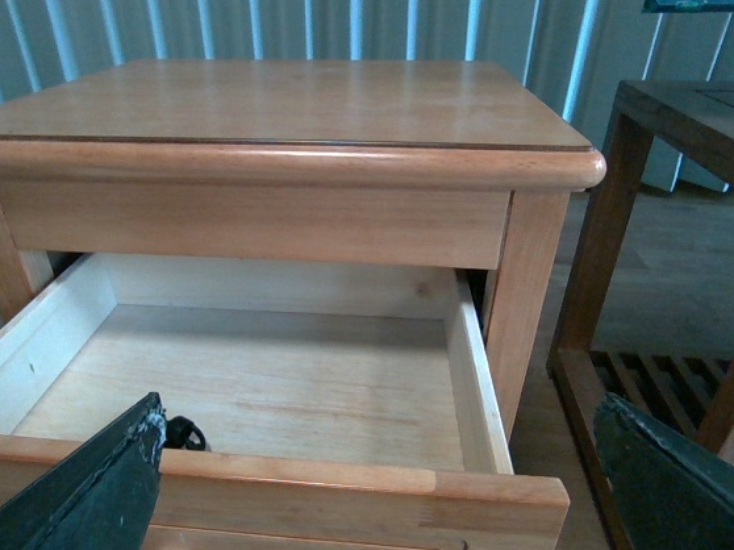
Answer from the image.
The distance from the fingertips to the open drawer at (301, 387) is 33.8 centimetres.
